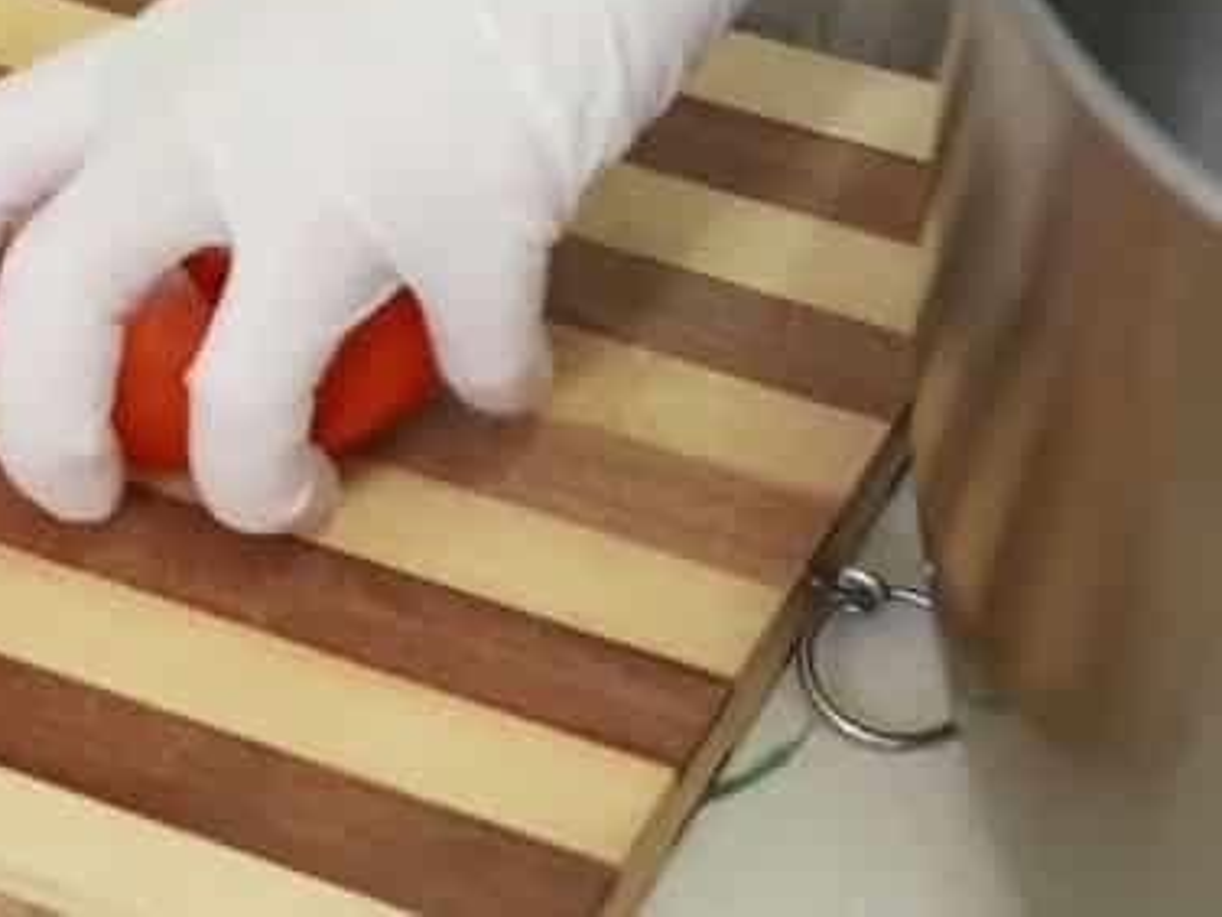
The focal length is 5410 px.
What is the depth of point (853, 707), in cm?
94.1
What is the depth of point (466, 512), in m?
0.960
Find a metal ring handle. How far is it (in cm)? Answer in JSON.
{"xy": [814, 671], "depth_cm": 94.6}
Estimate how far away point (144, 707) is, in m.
0.930
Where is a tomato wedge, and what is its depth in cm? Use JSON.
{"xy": [339, 395], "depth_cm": 95.6}
